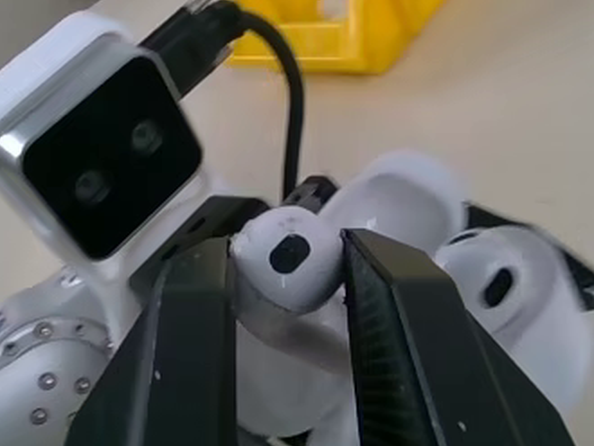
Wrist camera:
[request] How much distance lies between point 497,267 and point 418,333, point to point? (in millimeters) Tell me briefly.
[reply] The straight-line distance between point 497,267 and point 418,333 is 51 millimeters.
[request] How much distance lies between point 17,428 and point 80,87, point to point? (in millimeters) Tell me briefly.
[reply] The straight-line distance between point 17,428 and point 80,87 is 127 millimeters.
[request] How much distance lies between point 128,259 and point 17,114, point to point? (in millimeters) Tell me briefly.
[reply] The straight-line distance between point 128,259 and point 17,114 is 47 millimeters.
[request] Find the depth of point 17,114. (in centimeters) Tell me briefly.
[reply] Point 17,114 lies at roughly 15.7 centimeters from the camera.
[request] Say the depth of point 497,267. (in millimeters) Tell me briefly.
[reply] From the viewpoint of this photo, point 497,267 is 118 millimeters away.
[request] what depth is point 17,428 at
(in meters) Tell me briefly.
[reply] Point 17,428 lies at roughly 0.229 meters from the camera.
